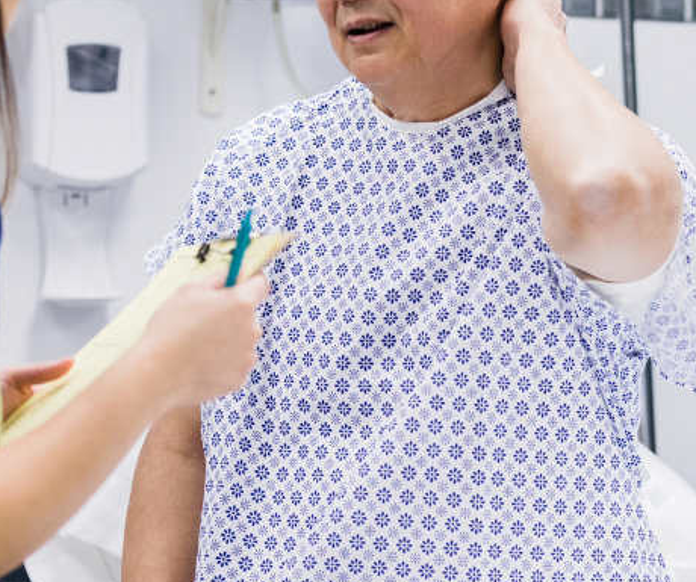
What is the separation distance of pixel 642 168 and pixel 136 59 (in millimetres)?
1329

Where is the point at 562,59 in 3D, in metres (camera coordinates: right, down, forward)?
(0.20, -0.21, 1.28)

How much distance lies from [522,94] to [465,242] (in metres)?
0.16

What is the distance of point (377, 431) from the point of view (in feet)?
4.27

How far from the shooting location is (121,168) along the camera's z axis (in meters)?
2.29

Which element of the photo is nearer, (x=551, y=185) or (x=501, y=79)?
(x=551, y=185)

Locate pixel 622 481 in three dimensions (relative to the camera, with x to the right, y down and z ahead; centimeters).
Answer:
(25, 18, 133)

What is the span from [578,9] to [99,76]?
35.8 inches

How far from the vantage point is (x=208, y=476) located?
4.49 feet

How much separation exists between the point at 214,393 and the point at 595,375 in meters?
0.57

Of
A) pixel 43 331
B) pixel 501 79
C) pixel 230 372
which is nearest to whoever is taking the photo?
pixel 230 372

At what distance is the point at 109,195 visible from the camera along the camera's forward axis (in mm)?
2385

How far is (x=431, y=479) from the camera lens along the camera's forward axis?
1281mm

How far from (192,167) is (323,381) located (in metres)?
1.21

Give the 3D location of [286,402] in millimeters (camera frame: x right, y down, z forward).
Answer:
(-57, 104, 1329)

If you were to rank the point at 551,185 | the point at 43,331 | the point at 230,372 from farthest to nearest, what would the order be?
1. the point at 43,331
2. the point at 551,185
3. the point at 230,372

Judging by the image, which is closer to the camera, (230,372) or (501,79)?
(230,372)

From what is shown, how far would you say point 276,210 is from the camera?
54.9 inches

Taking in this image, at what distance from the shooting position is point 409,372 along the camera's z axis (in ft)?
4.31

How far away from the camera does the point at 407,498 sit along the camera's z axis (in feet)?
4.19

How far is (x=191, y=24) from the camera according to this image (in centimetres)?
244

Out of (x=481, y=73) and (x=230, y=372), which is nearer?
(x=230, y=372)

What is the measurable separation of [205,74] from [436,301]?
122cm
